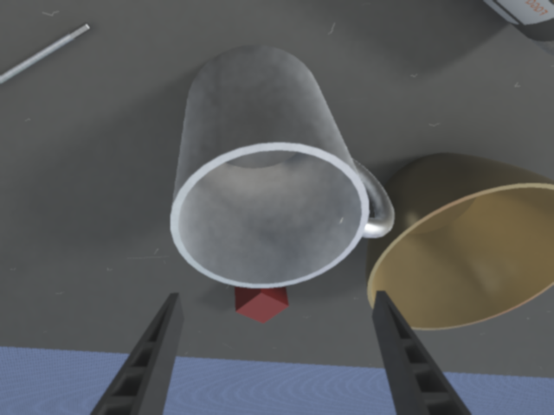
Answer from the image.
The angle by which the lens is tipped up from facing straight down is 42°.
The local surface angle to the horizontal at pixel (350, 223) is 90°.
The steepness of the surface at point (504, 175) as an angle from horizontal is 76°.
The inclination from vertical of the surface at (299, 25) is 90°.
